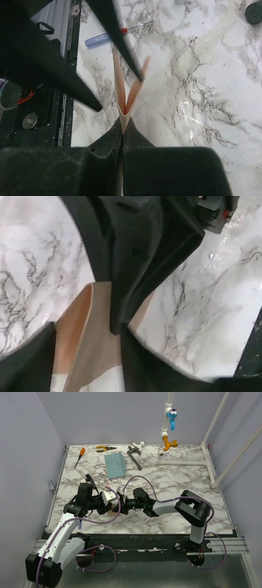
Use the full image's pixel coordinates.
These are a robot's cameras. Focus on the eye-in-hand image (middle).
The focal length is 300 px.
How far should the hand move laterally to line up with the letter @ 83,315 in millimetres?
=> left 2 millimeters
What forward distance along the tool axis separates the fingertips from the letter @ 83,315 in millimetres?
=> approximately 9 millimeters
